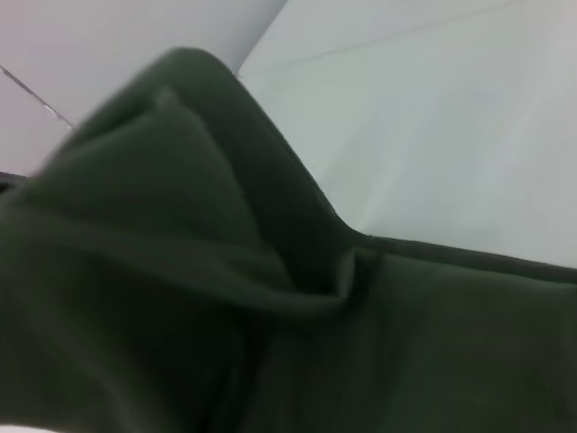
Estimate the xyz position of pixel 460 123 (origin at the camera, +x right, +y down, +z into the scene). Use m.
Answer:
(0.129, -0.070, 0.488)

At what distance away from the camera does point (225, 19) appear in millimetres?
1039

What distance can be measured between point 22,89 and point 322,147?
1.632 feet

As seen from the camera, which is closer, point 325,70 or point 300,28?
point 325,70

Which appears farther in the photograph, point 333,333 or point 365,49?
point 365,49

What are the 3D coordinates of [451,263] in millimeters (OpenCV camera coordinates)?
(95, 27, 376)

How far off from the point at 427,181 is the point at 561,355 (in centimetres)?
20.3

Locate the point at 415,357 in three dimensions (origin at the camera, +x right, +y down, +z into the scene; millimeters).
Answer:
(67, 74, 343)

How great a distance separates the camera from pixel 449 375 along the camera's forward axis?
1.052 ft

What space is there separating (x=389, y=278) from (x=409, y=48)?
0.317m

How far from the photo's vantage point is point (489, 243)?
38.6 cm

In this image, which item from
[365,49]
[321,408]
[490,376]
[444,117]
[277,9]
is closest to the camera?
[490,376]

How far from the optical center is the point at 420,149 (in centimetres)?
50.3

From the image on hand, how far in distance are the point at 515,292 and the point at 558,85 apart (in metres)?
0.182

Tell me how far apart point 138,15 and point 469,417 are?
83.1cm

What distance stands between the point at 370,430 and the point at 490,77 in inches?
11.60

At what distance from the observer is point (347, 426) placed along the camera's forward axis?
34.8 centimetres

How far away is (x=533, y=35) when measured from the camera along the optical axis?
1.624 feet

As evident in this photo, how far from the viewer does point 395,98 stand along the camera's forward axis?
58.6cm

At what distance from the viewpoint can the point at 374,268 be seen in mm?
408

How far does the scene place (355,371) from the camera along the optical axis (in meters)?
0.366

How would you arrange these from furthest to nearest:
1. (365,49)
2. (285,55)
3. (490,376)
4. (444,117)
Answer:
(285,55) > (365,49) > (444,117) > (490,376)

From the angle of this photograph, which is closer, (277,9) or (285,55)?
(285,55)
